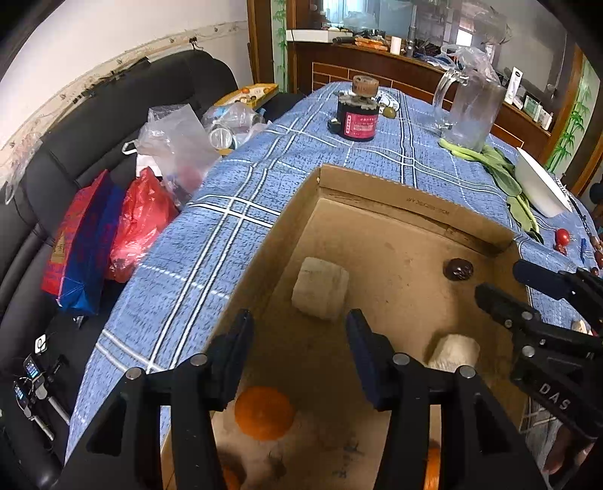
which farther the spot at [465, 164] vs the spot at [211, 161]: spot at [211, 161]
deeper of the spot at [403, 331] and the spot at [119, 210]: spot at [119, 210]
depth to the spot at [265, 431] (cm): 9.3
